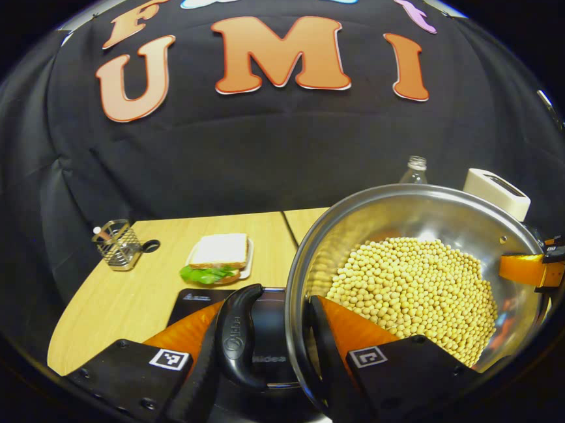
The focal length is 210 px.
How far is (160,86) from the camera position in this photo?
379 mm

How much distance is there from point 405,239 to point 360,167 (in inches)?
15.63

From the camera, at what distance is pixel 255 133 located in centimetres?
50.4

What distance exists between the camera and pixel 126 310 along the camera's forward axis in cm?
26.3

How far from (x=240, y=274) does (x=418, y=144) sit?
0.637 meters

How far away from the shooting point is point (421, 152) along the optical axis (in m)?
0.528

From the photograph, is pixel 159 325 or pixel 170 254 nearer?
pixel 159 325

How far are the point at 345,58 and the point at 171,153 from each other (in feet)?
1.834

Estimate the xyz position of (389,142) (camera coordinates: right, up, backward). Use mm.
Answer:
(315, 222, -520)

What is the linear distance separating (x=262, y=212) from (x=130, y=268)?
41.3 centimetres

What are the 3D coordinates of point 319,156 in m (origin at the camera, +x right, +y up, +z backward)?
(0.103, 0.169, -0.545)

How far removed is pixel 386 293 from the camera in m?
0.159

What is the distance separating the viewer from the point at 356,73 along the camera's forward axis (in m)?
0.402

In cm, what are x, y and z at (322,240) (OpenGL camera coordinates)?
(3.1, -2.5, -15.6)

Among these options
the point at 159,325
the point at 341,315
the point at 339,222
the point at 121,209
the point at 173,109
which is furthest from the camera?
the point at 121,209

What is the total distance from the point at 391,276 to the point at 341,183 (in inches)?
17.65

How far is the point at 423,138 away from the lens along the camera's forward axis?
0.505 metres

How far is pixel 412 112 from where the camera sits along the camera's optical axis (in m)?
0.465

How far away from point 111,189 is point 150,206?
0.173 meters

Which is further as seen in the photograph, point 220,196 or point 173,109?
point 220,196

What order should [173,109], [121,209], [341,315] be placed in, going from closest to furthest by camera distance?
[341,315], [173,109], [121,209]

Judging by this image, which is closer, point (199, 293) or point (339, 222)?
point (339, 222)

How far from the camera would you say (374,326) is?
85mm
